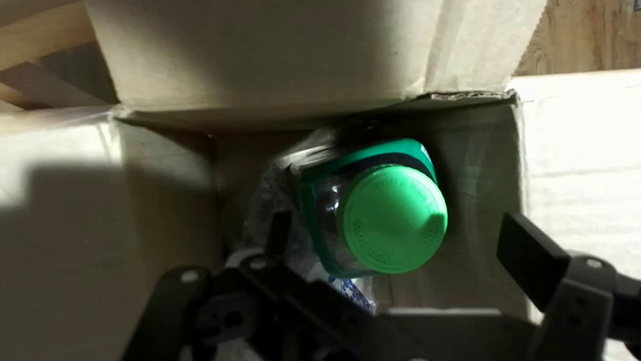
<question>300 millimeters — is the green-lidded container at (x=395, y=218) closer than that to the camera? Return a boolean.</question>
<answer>true</answer>
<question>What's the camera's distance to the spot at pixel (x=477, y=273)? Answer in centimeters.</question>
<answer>22.5 centimeters</answer>
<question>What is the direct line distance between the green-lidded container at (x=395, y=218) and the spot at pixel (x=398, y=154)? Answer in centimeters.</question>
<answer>4.7 centimeters</answer>
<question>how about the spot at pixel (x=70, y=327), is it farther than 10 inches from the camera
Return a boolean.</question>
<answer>false</answer>
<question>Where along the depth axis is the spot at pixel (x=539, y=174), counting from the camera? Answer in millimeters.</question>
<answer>171 millimeters</answer>
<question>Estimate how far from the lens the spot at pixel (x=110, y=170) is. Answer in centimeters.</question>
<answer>15.1 centimeters</answer>
